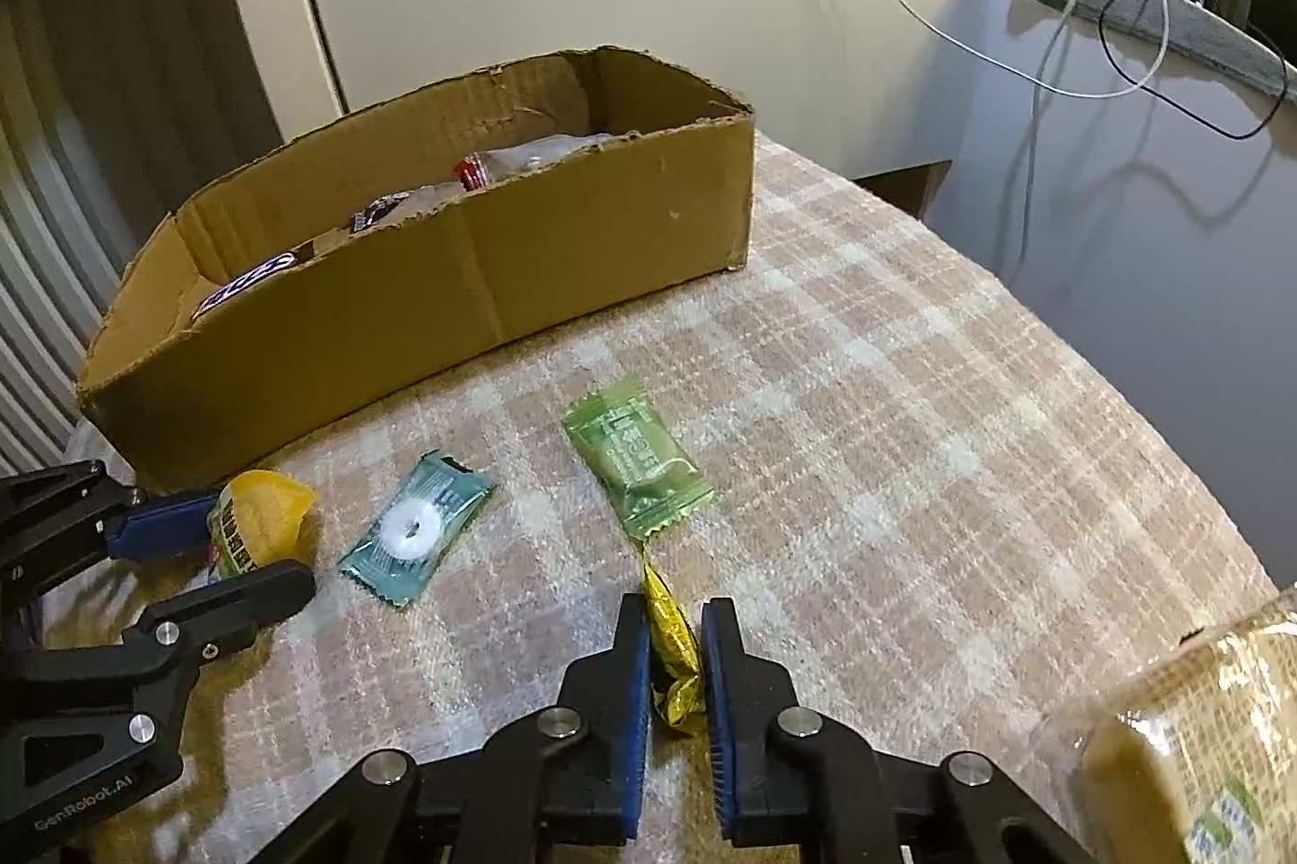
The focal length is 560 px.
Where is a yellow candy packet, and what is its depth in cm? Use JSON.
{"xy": [254, 523], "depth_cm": 12.6}
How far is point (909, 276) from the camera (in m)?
0.198
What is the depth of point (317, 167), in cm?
22.1
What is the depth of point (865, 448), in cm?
15.4
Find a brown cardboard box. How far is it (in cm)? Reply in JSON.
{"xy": [416, 297], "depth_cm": 14.9}
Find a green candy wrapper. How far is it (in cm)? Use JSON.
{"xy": [618, 433], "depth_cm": 15.5}
